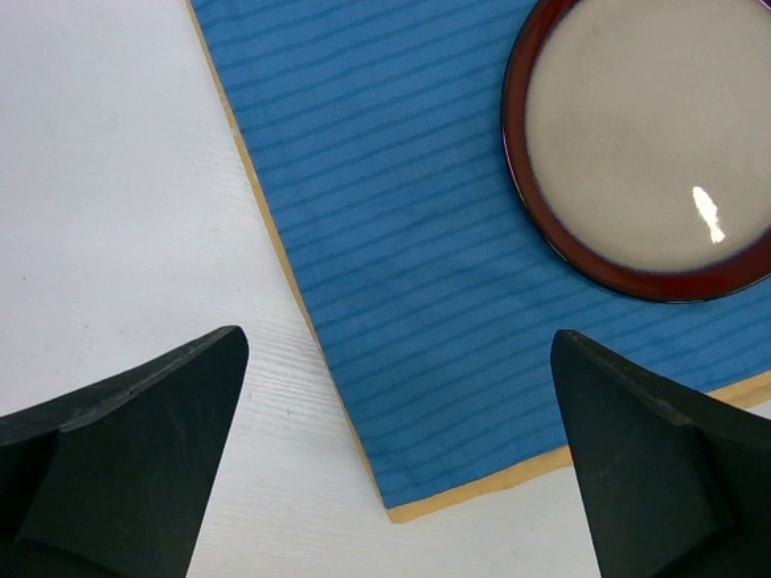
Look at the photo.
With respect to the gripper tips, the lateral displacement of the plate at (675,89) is 15 centimetres right.
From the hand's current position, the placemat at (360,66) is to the left.
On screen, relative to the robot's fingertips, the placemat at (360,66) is higher.
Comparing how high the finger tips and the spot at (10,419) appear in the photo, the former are higher.
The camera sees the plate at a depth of 29 centimetres.
